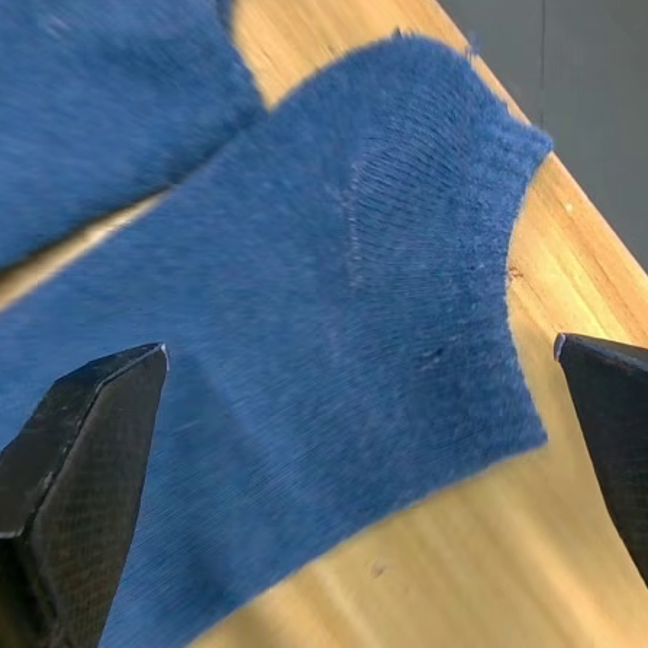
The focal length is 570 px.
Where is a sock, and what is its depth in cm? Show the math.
Pixel: (318, 279)
Edge pixels: (99, 248), (326, 550)
Apparent size = √((326 − 99)² + (550 − 248)²) = 378 px
Physical size ≈ 7.5 cm
Depth = focal length × physical size / apparent size = 570 × 7.5 / 378 = 11.3 cm
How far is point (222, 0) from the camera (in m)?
0.128
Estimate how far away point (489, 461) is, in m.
0.109
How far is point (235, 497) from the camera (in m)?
0.107
